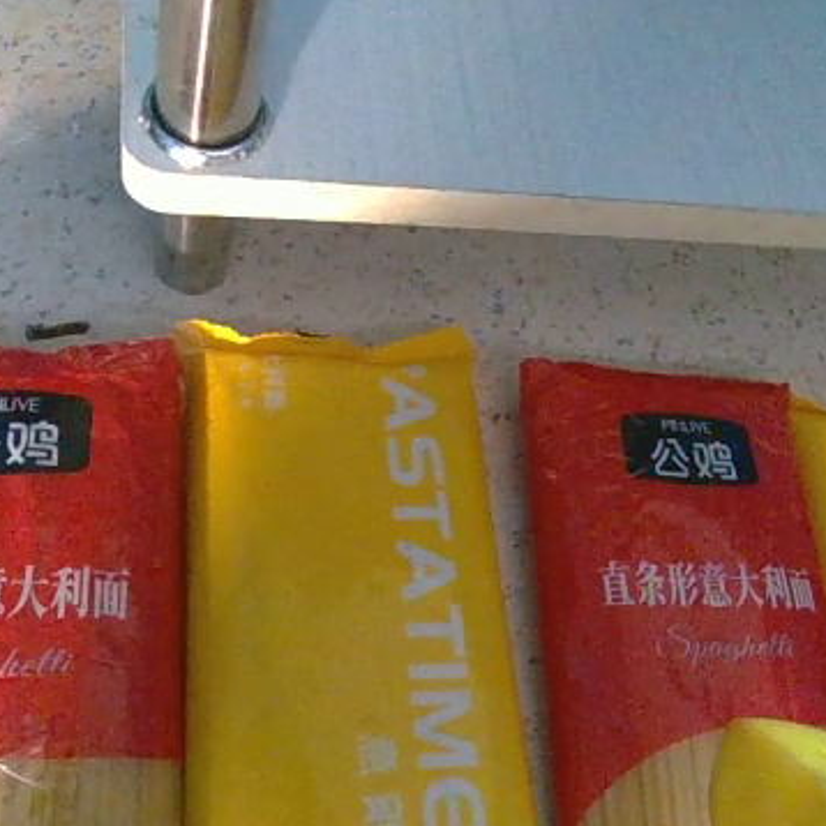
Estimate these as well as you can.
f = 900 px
For a person facing the camera, which one is on their right, the red pack located at (1, 577) or the yellow pack located at (358, 783)?
Answer:
The red pack.
Would the red-ended bag located at (688, 624) sit on the right once the photo is rotated through 180 degrees?
Answer:
No.
If the arm must stay on the far side of the yellow pack located at (358, 783) from the red pack located at (1, 577), which side of the yellow pack located at (358, 783) should it be on, right or left?
Answer:
Right.
